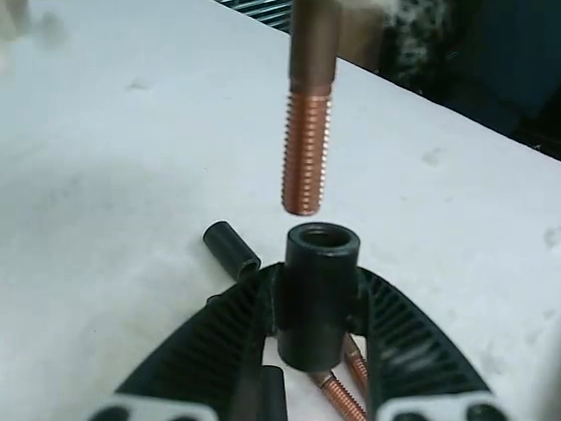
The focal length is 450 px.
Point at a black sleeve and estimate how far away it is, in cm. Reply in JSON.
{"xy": [318, 293], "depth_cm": 11.4}
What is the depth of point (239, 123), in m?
0.36
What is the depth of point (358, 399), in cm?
19.7
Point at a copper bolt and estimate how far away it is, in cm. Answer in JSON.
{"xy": [308, 123], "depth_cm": 9.7}
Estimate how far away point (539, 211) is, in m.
0.33
